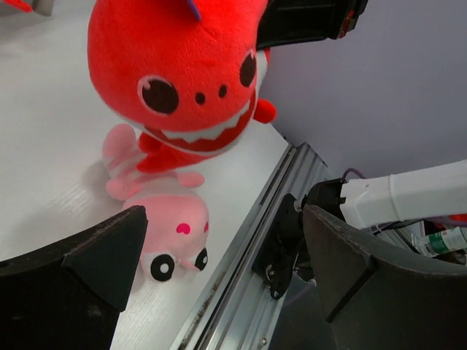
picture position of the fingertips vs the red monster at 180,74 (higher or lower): lower
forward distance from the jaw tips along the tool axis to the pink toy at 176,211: 0.088 meters
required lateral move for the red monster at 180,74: left
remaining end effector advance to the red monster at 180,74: 0.057 meters
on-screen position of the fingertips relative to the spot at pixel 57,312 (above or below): above
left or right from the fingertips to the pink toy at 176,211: left
